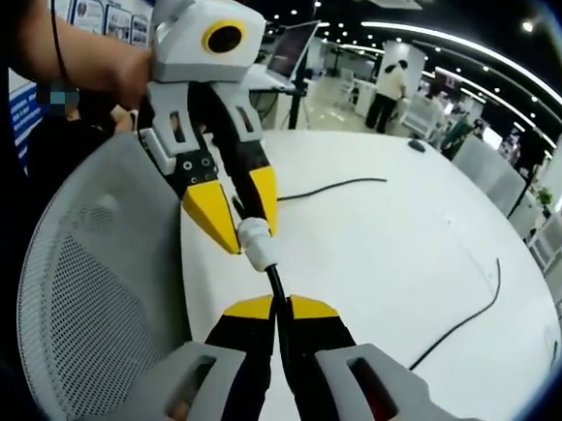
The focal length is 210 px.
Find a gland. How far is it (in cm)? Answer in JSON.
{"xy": [254, 244], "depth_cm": 12.2}
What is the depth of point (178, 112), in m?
0.120
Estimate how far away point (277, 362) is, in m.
0.174
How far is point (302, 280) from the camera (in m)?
0.265
